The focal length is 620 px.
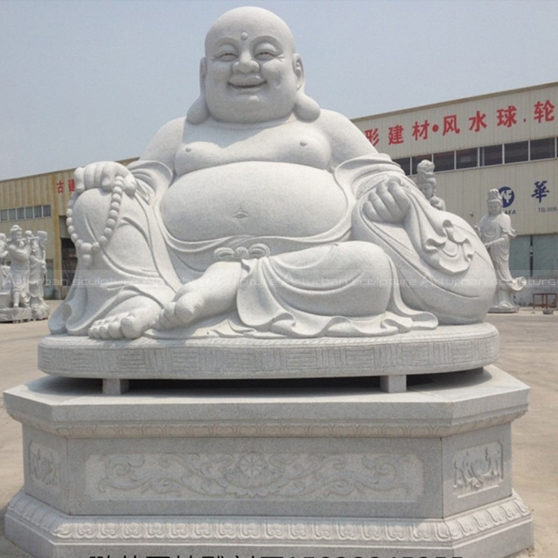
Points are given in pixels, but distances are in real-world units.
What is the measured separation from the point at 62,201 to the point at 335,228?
69.4 ft

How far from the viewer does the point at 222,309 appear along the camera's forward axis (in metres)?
2.65

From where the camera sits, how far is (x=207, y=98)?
3369 mm

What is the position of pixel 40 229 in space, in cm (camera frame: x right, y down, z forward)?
(-875, -183, 2280)

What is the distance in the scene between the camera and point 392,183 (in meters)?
2.85

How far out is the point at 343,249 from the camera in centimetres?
265

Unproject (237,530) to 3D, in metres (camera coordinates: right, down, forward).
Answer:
(-0.16, 0.97, 2.40)

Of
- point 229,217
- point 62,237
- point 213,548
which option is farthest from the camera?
point 62,237

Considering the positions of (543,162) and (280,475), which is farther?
(543,162)

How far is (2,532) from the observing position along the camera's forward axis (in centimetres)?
282

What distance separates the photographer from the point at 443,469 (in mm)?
2400

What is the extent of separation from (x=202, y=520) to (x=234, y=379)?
22.7 inches

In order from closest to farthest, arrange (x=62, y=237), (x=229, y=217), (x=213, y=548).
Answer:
(x=213, y=548) → (x=229, y=217) → (x=62, y=237)

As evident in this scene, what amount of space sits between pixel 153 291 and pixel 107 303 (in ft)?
0.72

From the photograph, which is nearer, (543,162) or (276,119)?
(276,119)

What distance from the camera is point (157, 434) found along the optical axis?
2.46 m

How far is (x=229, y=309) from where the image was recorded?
8.80 ft

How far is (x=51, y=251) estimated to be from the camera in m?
22.8

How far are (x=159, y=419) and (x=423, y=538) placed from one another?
1101 millimetres

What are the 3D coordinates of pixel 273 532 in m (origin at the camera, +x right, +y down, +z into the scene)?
(-0.02, 0.97, 2.39)

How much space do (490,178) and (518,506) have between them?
14.2m

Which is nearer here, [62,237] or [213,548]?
[213,548]

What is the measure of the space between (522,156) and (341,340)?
47.2ft
